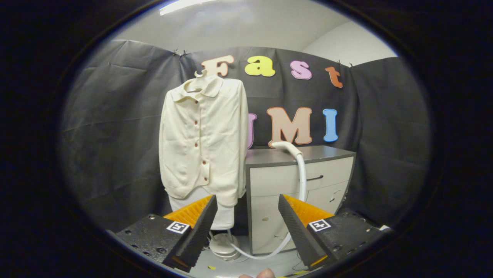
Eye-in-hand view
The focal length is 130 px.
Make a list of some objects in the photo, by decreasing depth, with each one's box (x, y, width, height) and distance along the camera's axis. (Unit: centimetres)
- blue letter: [323, 109, 15, 33], 90.2 cm
- orange letter: [267, 107, 45, 40], 86.6 cm
- pink letter: [248, 113, 9, 36], 85.2 cm
- orange letter: [325, 67, 18, 21], 83.9 cm
- pink letter: [290, 61, 22, 19], 82.6 cm
- yellow letter: [245, 56, 30, 21], 80.6 cm
- orange letter: [201, 55, 33, 22], 78.6 cm
- white clothes hanger: [185, 69, 25, 24], 50.2 cm
- cream button jacket: [159, 75, 89, 131], 48.4 cm
- white drawer cabinet: [246, 146, 109, 108], 46.1 cm

